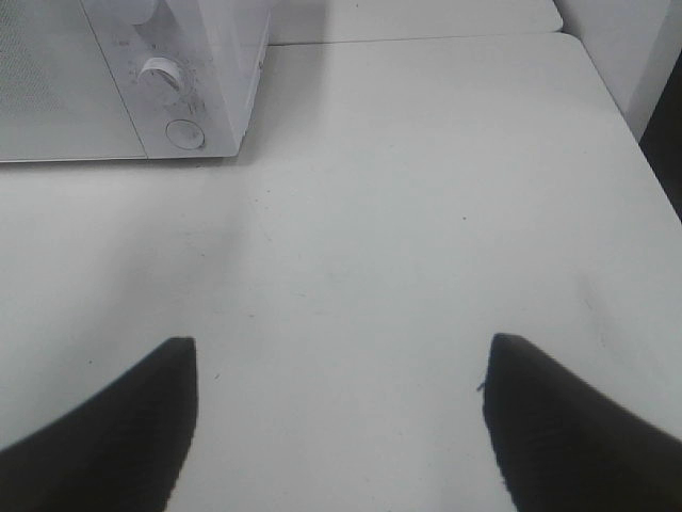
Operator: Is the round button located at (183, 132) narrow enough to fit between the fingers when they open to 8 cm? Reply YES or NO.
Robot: YES
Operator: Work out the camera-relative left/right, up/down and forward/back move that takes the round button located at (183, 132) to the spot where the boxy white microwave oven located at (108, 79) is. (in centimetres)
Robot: 5.4 cm left, 3.8 cm up, 4.1 cm back
